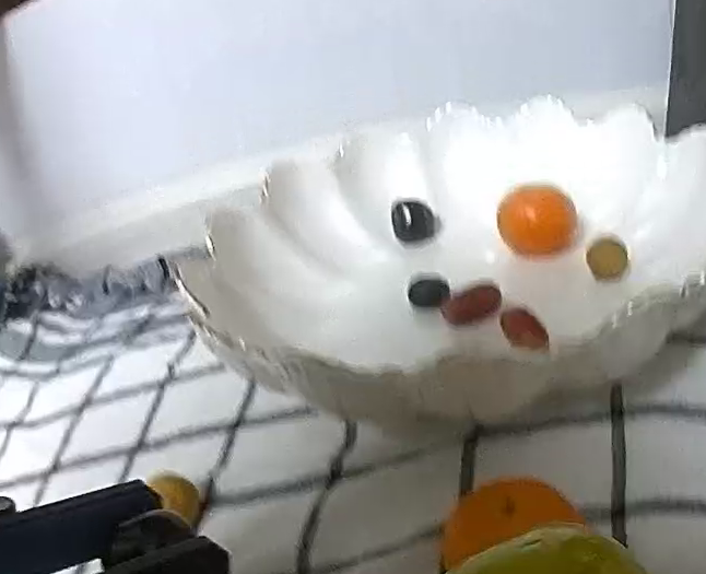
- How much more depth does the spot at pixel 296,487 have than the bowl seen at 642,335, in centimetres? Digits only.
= 5.9
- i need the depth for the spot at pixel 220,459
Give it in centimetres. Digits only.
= 31.4
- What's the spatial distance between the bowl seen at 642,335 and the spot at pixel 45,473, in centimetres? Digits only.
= 32.3
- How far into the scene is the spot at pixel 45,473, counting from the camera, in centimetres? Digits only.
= 35.3
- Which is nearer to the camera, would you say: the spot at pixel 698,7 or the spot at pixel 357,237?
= spot at pixel 698,7
